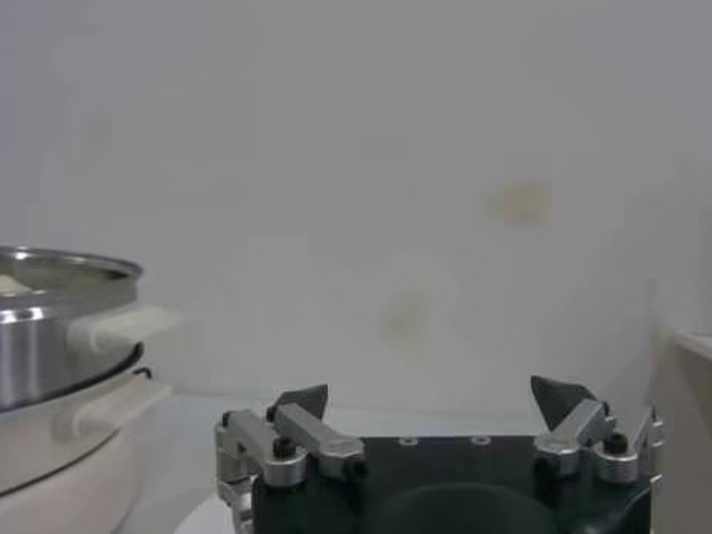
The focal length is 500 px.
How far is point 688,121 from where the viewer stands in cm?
65.0

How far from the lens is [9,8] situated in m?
0.76

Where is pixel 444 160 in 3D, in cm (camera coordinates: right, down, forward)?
(12.3, -14.6, 68.8)

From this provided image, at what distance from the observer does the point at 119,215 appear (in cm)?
75.9

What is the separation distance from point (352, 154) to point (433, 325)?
265mm

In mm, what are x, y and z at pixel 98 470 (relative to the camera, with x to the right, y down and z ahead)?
(-194, 154, 398)

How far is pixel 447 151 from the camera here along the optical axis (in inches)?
27.02

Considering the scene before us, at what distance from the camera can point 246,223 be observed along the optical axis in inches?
28.87

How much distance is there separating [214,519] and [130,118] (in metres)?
0.56

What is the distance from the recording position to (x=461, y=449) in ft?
0.52

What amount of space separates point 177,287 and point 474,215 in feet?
1.43

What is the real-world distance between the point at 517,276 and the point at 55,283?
0.56 metres

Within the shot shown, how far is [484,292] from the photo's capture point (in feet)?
2.30

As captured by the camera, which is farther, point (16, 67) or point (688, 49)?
point (16, 67)

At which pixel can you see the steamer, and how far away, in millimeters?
[8, 336], 329 millimeters

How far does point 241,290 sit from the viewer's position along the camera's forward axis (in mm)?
736

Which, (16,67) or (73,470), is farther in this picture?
(16,67)

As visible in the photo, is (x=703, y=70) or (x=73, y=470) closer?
(x=73, y=470)
